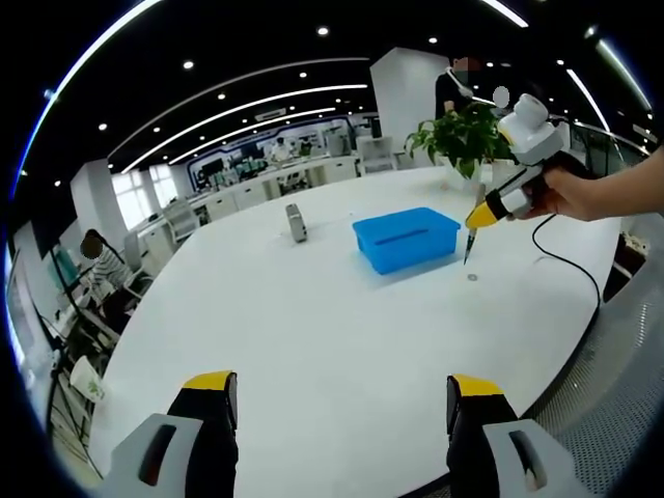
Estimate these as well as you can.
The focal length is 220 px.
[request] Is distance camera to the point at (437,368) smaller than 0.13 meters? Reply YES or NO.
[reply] NO
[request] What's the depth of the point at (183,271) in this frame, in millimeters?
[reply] 520 millimeters
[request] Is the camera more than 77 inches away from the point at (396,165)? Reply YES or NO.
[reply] YES
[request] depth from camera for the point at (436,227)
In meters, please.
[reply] 0.405 meters
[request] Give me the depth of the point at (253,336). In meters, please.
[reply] 0.274 meters
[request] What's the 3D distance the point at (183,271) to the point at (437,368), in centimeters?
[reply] 66.5 centimeters
